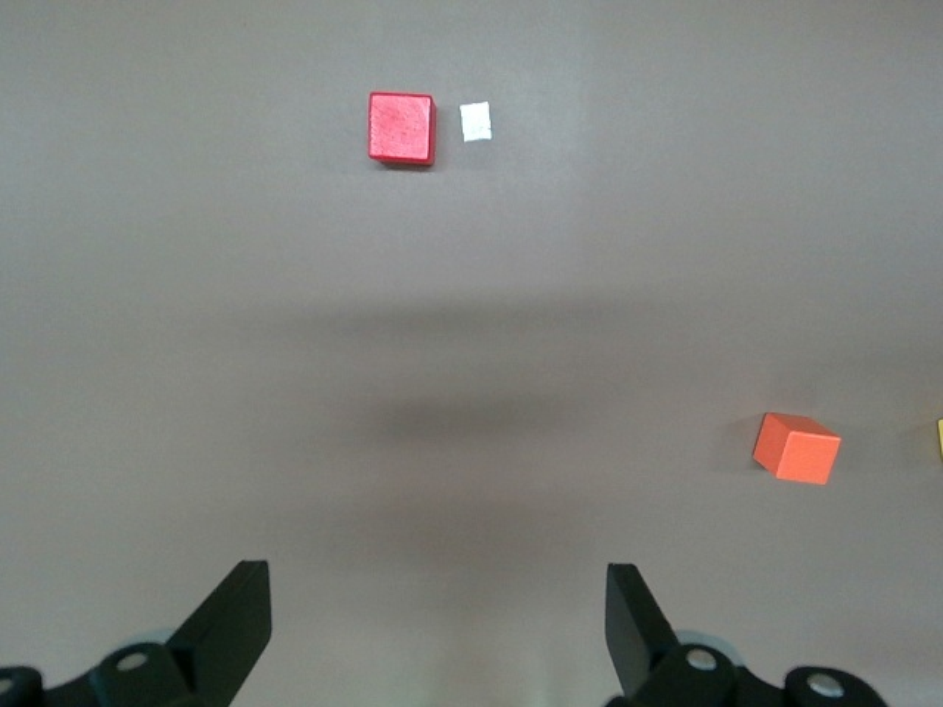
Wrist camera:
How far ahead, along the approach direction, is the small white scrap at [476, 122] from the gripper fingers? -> around 344 millimetres
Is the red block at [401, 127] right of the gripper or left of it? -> left
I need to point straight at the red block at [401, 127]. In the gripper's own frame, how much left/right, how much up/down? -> left by 48 millimetres / up by 218 millimetres
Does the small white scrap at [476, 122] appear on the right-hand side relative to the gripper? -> yes
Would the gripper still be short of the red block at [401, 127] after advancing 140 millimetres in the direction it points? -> yes
